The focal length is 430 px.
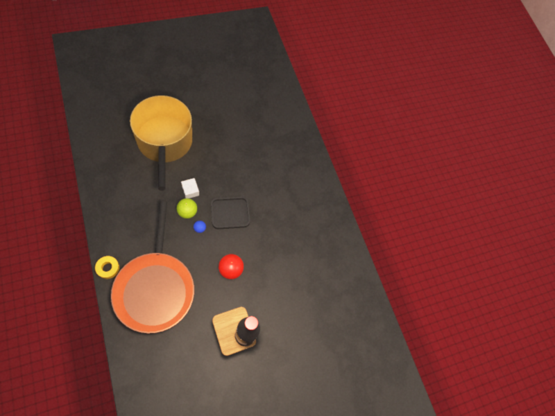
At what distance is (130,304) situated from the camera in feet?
4.30

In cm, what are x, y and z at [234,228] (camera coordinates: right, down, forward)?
(-14.5, 6.9, 145.6)

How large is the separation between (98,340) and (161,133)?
113.1 centimetres

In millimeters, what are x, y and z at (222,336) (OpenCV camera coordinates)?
(-157, 367, 1239)

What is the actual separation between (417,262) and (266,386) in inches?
57.62

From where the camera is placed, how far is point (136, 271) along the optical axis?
1350mm

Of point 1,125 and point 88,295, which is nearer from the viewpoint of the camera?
point 88,295

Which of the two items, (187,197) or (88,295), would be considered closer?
(187,197)

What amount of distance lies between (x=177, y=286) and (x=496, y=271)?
195.4 centimetres

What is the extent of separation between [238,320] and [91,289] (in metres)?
1.22

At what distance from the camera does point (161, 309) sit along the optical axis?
131.7 centimetres

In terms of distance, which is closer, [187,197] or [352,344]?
[352,344]

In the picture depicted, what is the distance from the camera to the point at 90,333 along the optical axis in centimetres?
208.7

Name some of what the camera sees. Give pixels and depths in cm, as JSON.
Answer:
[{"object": "block", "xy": [190, 188], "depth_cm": 145.7}, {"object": "pot", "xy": [162, 129], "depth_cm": 156.7}, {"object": "ball", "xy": [199, 227], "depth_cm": 140.2}]

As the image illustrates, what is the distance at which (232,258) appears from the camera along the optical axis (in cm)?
134.3

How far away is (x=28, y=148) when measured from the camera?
242.7cm

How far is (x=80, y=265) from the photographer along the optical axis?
220.9 cm

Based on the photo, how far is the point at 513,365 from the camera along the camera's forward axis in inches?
90.46
